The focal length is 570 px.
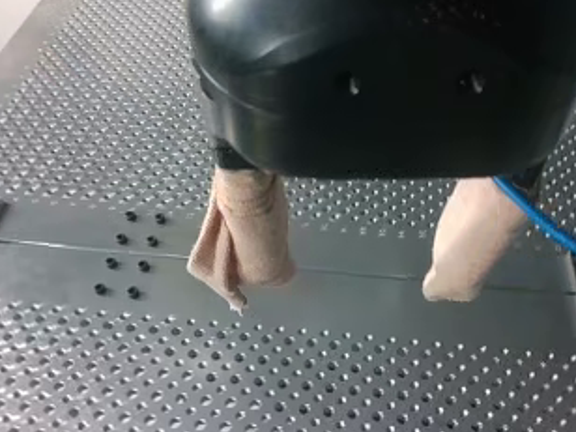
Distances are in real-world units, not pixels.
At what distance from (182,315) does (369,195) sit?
0.777ft

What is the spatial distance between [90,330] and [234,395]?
0.14 meters

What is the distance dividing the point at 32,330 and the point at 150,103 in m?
0.32

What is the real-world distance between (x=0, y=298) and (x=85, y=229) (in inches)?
3.91

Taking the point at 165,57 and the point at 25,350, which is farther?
the point at 165,57

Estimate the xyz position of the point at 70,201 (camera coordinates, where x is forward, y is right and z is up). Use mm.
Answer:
(618, -227, 15)

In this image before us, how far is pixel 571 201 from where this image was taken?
1.995 ft

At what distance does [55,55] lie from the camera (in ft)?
2.61

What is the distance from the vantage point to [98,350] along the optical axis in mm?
500

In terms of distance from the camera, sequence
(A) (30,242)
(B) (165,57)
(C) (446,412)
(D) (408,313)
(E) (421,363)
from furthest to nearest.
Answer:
(B) (165,57)
(A) (30,242)
(D) (408,313)
(E) (421,363)
(C) (446,412)

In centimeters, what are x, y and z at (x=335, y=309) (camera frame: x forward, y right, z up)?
(52.4, 4.4, -8.7)

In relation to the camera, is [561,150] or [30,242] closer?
[30,242]

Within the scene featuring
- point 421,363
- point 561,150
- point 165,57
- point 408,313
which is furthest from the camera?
point 165,57

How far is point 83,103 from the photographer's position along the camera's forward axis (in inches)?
28.63

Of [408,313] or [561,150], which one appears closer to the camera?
[408,313]

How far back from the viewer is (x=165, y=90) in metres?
0.74

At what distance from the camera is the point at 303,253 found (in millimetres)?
568

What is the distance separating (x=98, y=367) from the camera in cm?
49.1

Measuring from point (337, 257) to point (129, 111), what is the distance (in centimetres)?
33.2

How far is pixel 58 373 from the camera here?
0.49 m

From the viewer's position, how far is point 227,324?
51.5 cm

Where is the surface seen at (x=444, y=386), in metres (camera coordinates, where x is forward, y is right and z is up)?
(0.469, 0.132, -0.144)

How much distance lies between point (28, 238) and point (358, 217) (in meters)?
0.33
